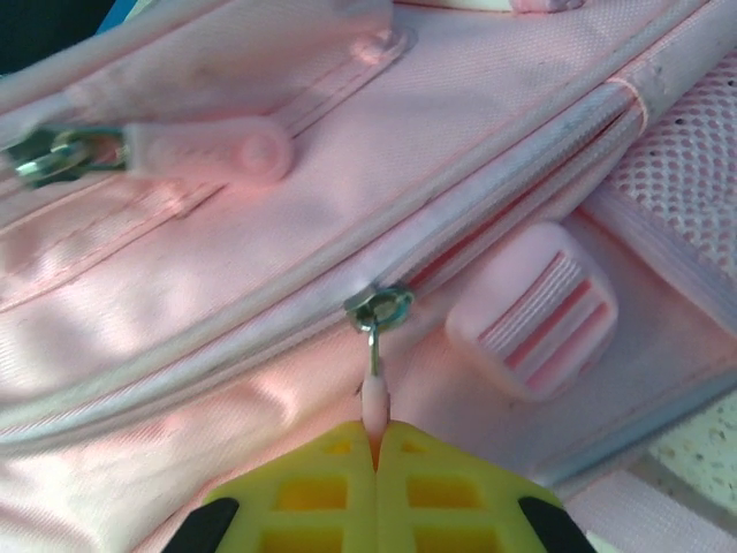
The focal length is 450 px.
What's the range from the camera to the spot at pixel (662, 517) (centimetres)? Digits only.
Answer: 16.2
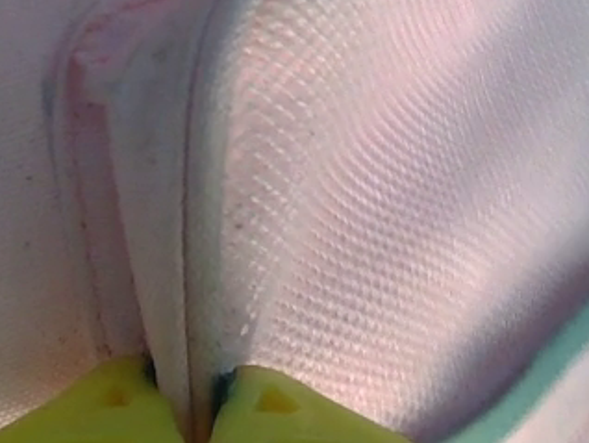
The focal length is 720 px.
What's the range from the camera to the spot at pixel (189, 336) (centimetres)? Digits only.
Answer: 8.7
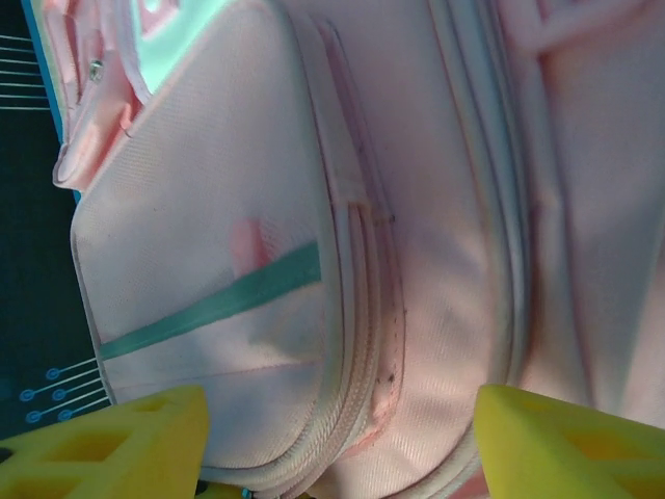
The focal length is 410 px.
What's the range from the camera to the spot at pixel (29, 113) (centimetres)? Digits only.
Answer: 65.9
